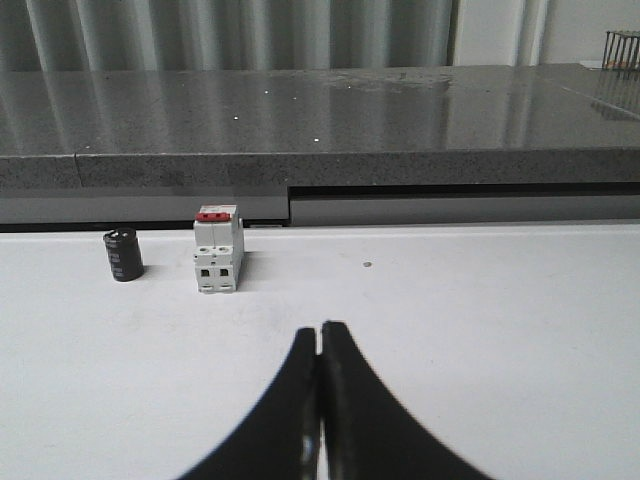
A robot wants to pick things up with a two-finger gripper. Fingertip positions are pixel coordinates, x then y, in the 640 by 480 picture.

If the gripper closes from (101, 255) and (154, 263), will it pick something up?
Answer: Yes

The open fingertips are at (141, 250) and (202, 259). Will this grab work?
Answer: No

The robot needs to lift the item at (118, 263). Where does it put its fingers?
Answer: [[97, 267], [152, 255]]

